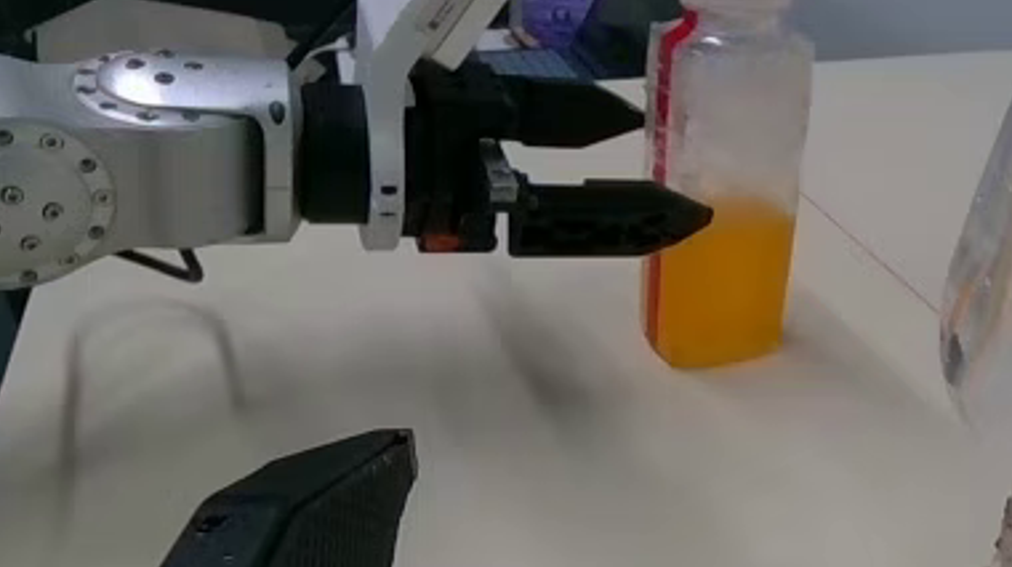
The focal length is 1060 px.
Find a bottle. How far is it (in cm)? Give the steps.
Position in the image: (733, 123)
Opposite edges: (650, 154), (802, 161)
Span in the image = √((802 − 650)² + (161 − 154)²) = 152 px
Real span ≈ 6.0 cm
Distance from the camera = focal length × real span / span in the image = 1060 × 6.0 / 152 = 41.8 cm
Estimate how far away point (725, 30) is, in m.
0.375
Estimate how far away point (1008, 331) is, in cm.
21.3
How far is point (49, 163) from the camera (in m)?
0.300
